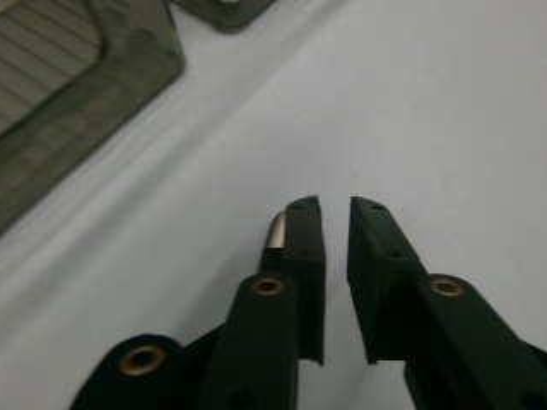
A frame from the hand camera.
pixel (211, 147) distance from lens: 0.156 meters
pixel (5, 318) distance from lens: 0.129 meters
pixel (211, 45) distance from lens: 0.181 meters
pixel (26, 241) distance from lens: 0.141 meters
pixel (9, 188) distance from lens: 0.133 meters
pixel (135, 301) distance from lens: 0.130 meters
